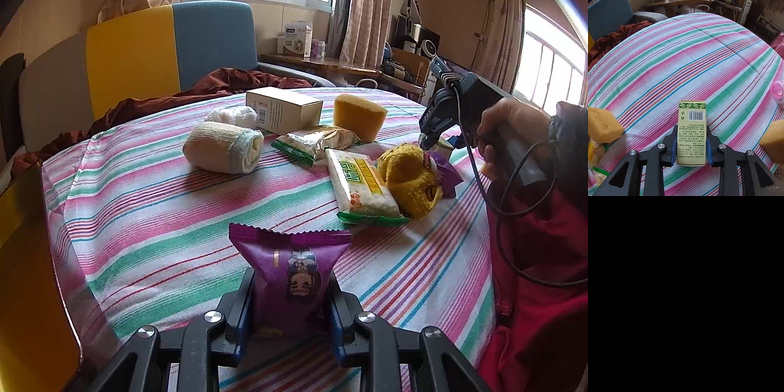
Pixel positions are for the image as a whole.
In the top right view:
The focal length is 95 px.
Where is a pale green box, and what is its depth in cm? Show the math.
Position in the image: (691, 134)
Endpoints: (677, 133), (706, 133)
Size in the image = 706 - 677 = 29 px
Real size ≈ 3.0 cm
Distance from the camera = focal length × real size / size in the image = 95 × 3.0 / 29 = 9.8 cm
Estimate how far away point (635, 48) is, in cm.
18.6
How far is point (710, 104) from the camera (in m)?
0.138
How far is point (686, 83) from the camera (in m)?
0.150
